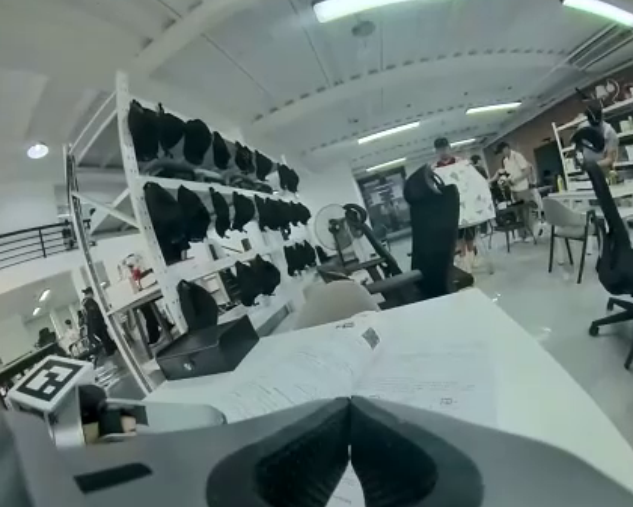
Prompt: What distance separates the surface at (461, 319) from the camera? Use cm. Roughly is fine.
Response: 32 cm

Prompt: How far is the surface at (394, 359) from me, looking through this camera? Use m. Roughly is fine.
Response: 0.29 m

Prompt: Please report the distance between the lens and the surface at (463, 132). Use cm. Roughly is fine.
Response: 398 cm

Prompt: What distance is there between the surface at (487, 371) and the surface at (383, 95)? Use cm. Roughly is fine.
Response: 394 cm

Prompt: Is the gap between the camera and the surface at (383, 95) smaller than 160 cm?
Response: nope

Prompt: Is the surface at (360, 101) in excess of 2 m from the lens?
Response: yep

